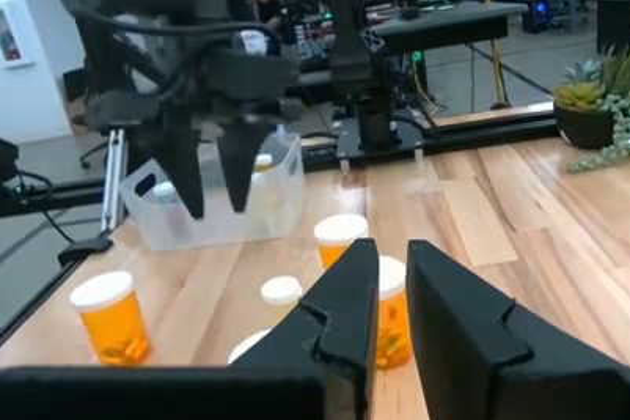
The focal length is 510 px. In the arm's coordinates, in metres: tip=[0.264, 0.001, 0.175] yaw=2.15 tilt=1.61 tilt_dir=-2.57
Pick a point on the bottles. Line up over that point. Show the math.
Bottles: at (109, 313)
Where the gripper would land: below the image
Gap right in the image ≈ -0.214 m
Gap up in the image ≈ 0.230 m
Image right, in the arm's axes = (cos(yaw), sin(yaw)) = (cos(2.15), sin(2.15)) = (-0.547, 0.837)
Image up, in the arm's axes = (-sin(yaw), cos(yaw)) = (-0.837, -0.547)
Move = gap right × image right + gap up × image up = -0.214 × (-0.547, 0.837) + 0.230 × (-0.837, -0.547) = (-0.075, -0.305) m
Goal = tip + move = (0.264, 0.001) + (-0.075, -0.305) = (0.189, -0.304) m
Length of the move = √((-0.075)² + (-0.305)²) = 0.314 m
Lined up already (within 0.02 m)? 0.314 ≥ 0.02, so no
